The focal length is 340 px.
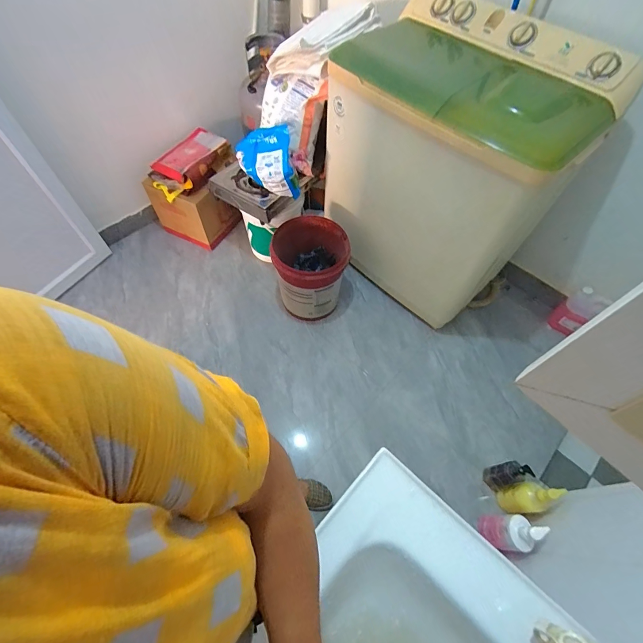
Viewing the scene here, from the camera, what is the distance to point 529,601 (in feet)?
1.45

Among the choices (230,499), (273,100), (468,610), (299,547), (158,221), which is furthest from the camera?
(158,221)

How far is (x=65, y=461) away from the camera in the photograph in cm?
13.5

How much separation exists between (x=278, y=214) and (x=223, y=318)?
0.51m

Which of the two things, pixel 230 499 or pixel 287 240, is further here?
pixel 287 240

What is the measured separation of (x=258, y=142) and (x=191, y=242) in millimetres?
733

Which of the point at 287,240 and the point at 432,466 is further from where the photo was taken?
the point at 287,240

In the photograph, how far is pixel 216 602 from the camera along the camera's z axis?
20.7cm

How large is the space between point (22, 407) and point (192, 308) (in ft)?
4.83

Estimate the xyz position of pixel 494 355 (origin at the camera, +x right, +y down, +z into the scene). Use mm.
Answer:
(750, 147, 1472)

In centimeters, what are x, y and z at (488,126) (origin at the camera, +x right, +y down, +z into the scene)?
(50.5, -59.1, 102.5)

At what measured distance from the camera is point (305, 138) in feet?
4.32

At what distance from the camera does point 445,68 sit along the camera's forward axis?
1.20 m

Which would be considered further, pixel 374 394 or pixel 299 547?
pixel 374 394

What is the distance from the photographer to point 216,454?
0.704 feet

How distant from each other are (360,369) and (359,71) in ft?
3.70

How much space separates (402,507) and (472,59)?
1409 millimetres

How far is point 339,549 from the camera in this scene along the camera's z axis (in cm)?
47.5

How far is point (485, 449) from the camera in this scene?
4.073 feet

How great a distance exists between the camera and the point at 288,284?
131.5 cm

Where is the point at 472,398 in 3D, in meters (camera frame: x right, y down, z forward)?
(0.612, 0.311, 1.372)

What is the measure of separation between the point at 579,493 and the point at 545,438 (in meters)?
0.39

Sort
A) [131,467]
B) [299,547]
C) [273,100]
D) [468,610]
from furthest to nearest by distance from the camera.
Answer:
[273,100], [468,610], [299,547], [131,467]
